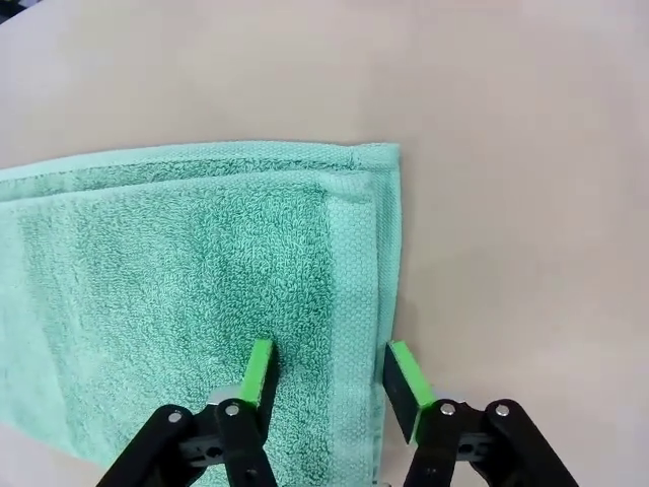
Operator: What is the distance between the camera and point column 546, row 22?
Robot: Around 0.12m.
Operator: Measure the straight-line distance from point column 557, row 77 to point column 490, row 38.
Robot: Around 0.03m.
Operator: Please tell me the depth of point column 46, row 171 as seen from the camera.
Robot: Around 0.15m.
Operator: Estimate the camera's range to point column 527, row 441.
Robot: Around 0.08m.
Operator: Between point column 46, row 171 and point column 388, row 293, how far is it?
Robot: Around 0.18m.
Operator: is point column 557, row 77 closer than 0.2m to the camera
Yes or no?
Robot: Yes.
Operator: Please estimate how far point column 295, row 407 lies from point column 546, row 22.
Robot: Around 0.20m.
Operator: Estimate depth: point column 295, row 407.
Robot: Around 0.14m.
